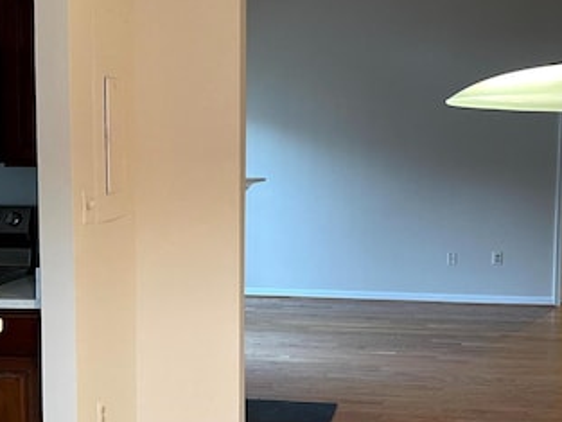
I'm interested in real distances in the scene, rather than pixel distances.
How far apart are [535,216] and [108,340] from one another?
5.02 m

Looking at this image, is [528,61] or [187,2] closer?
[187,2]

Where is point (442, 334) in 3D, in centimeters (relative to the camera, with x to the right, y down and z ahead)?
(118, 90, 619)

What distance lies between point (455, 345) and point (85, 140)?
365 cm

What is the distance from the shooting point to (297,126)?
7.73 metres

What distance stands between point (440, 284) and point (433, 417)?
10.7ft

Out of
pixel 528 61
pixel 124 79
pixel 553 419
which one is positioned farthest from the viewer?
pixel 528 61

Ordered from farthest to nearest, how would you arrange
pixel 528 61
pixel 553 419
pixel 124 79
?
pixel 528 61
pixel 553 419
pixel 124 79

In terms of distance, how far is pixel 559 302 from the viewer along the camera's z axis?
7.29 m

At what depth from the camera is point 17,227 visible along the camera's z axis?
3475 millimetres

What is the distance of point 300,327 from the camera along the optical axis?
255 inches

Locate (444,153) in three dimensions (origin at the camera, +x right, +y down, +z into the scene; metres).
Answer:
(1.43, -0.50, 7.45)

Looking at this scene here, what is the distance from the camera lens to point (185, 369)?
137 inches

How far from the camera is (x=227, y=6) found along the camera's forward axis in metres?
3.32

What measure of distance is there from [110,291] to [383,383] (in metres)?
2.26

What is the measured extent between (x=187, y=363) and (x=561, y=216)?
471 cm

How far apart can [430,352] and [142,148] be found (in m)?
2.97

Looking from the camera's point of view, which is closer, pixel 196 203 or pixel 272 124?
pixel 196 203

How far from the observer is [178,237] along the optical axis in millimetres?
3433

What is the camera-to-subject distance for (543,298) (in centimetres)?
732

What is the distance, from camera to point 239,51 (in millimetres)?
3340

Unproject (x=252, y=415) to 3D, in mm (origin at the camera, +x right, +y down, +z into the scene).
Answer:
(-142, 1030, 4321)

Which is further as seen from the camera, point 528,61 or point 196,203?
point 528,61
